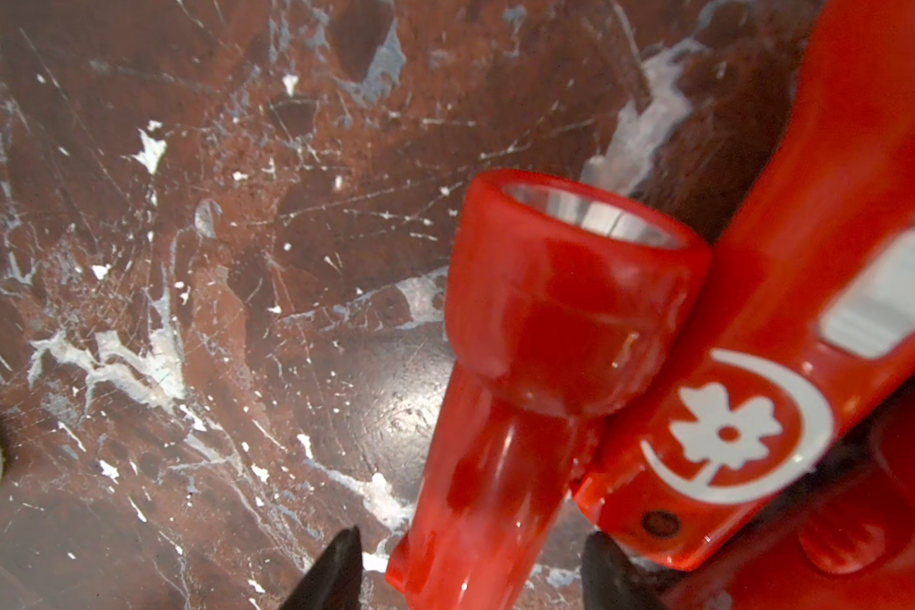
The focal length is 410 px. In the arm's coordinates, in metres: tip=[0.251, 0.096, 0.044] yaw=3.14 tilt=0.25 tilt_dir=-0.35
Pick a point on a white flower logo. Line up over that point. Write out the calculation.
White flower logo: at (719, 439)
Where the gripper would land: (474, 534)
Offset right in the image ≈ 0.047 m
Offset up in the image ≈ 0.033 m
Image right, in the arm's axes = (cos(yaw), sin(yaw)) = (cos(3.14), sin(3.14)) = (-1.000, 0.002)
Image up, in the arm's axes = (-sin(yaw), cos(yaw)) = (-0.002, -1.000)
Move = offset right · image right + offset up · image up = 0.047 · (-1.000, 0.002) + 0.033 · (-0.002, -1.000) = (-0.047, -0.033) m
Target = tip + move = (0.251, 0.096) + (-0.047, -0.033) = (0.204, 0.063) m
Distance to move = √((-0.047)² + (-0.033)²) = 0.057 m
Lined up before the move (within 0.02 m)? 0.057 ≥ 0.02, so no
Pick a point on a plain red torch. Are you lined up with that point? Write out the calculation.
Plain red torch: at (577, 272)
Where the gripper would land: (474, 534)
Offset right in the image ≈ 0.018 m
Offset up in the image ≈ 0.065 m
Image right, in the arm's axes = (cos(yaw), sin(yaw)) = (cos(3.14), sin(3.14)) = (-1.000, 0.002)
Image up, in the arm's axes = (-sin(yaw), cos(yaw)) = (-0.002, -1.000)
Move = offset right · image right + offset up · image up = 0.018 · (-1.000, 0.002) + 0.065 · (-0.002, -1.000) = (-0.018, -0.065) m
Target = tip + move = (0.251, 0.096) + (-0.018, -0.065) = (0.233, 0.031) m
Distance to move = √((-0.018)² + (-0.065)²) = 0.067 m
Lined up (within 0.02 m)? 0.067 ≥ 0.02, so no
